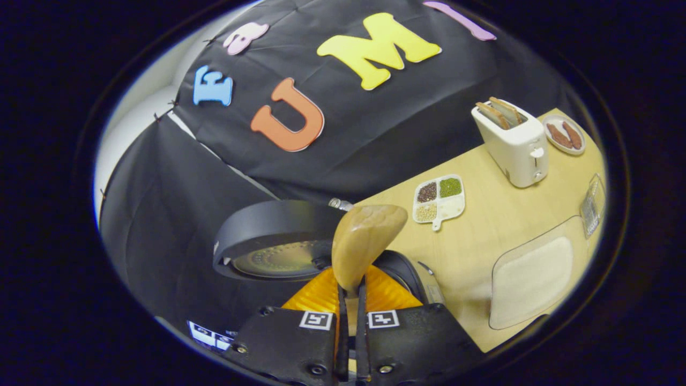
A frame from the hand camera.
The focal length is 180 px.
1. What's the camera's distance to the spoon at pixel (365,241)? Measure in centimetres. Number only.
8.7
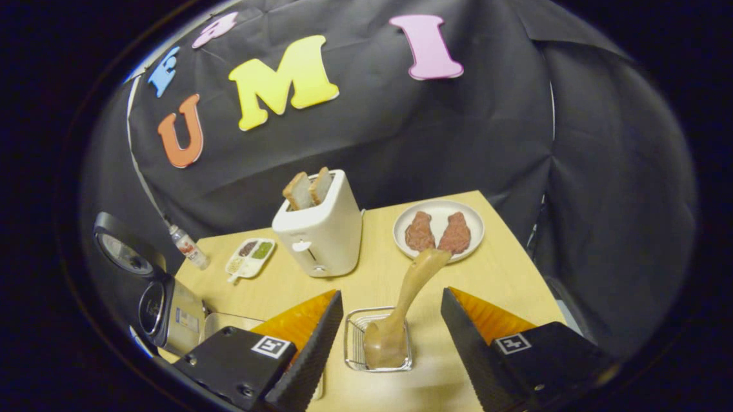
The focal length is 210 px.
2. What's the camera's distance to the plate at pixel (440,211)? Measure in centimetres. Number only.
48.8
